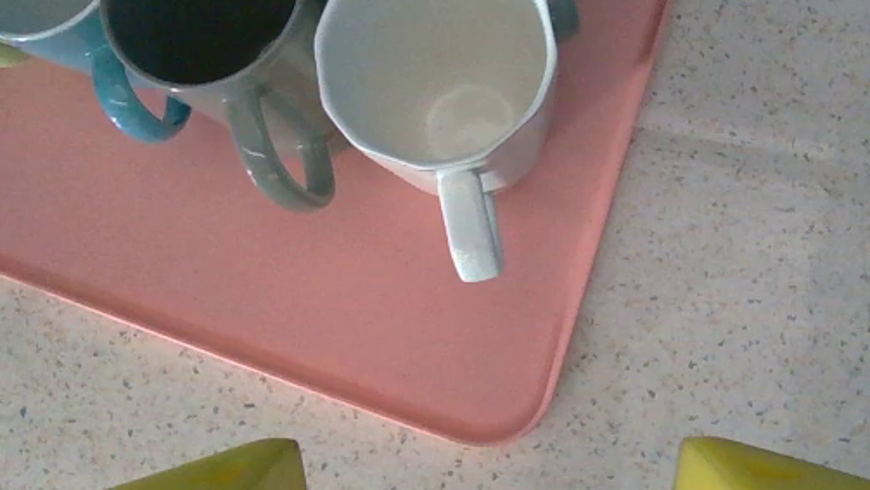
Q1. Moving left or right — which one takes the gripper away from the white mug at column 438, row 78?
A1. right

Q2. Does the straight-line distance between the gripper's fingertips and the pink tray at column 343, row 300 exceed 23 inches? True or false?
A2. false

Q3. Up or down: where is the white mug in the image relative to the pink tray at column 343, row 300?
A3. up

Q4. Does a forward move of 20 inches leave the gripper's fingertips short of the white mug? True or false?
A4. false

